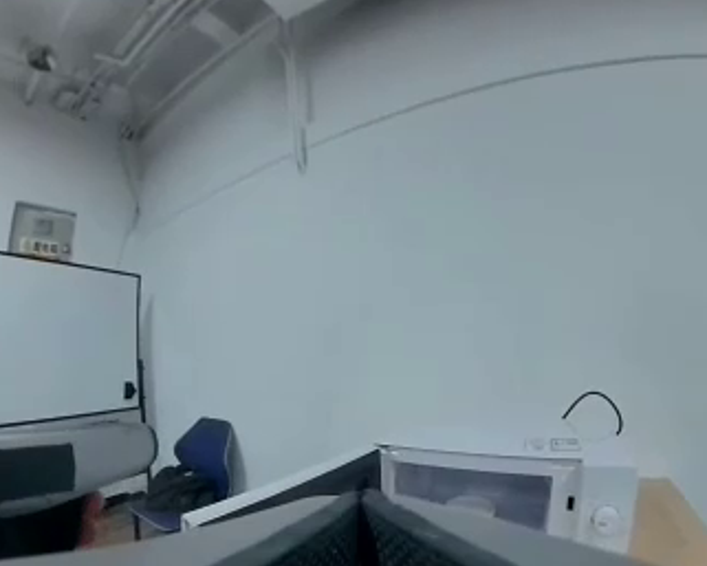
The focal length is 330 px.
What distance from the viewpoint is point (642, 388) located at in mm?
723

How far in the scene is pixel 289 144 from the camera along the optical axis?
1551mm

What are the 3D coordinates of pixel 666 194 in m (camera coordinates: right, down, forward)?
(0.920, -0.292, 0.759)

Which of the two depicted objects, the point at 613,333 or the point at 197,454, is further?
the point at 197,454

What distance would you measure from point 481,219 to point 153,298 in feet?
6.627

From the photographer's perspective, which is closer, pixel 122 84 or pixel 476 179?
pixel 476 179

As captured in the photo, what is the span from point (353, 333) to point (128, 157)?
2422 millimetres

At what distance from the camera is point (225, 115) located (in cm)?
187.7

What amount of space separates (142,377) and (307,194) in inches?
58.39

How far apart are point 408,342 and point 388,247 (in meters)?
0.350

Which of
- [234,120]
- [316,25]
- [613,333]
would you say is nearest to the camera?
[613,333]

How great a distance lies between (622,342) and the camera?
0.777 meters

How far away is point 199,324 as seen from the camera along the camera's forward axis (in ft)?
5.643

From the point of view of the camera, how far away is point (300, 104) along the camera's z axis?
1.552 metres

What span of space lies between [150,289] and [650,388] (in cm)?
259.0

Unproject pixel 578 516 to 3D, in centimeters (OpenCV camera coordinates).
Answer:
(30.9, 31.3, 33.2)

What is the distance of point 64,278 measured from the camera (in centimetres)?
151.2

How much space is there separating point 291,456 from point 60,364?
4.424 ft

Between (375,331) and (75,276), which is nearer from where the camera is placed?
(375,331)

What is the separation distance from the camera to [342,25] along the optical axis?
1.523 metres

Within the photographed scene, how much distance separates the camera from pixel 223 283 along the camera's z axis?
1.654 metres

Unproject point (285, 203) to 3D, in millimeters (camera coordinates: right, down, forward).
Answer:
(-311, -364, 1503)

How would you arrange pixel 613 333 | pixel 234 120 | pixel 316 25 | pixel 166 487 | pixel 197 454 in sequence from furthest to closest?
pixel 234 120
pixel 316 25
pixel 197 454
pixel 166 487
pixel 613 333
